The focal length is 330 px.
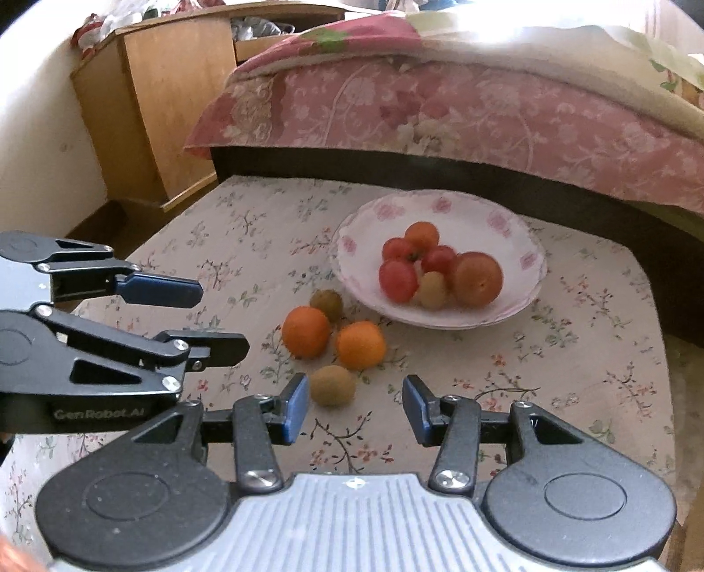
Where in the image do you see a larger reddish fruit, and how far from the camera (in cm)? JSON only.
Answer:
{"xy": [478, 278], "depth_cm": 22.1}

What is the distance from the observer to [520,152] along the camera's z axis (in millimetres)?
291

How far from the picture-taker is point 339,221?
1.172 feet

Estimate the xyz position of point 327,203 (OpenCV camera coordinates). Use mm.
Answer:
(-33, -125, 386)

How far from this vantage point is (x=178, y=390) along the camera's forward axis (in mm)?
100

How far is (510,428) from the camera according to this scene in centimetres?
8.3

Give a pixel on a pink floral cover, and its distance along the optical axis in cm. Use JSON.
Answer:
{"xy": [462, 106], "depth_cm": 29.6}

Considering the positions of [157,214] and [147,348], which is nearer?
[147,348]

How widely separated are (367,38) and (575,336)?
1.205ft

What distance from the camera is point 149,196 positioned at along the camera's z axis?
0.78 meters

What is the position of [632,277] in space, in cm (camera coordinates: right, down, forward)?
(29.2, -3.0, 25.2)

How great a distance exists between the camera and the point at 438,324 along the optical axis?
0.21 metres

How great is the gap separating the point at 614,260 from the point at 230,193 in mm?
499

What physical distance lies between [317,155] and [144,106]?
1.868ft

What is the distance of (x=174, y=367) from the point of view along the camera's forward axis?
116 millimetres

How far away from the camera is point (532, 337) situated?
8.92 inches

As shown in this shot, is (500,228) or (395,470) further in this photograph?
(500,228)

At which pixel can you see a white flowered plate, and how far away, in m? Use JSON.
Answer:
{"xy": [497, 220], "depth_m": 0.293}

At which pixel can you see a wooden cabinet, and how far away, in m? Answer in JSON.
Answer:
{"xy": [163, 101], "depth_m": 0.608}

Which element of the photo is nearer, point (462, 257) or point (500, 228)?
point (462, 257)

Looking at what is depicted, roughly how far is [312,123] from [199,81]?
1.952ft
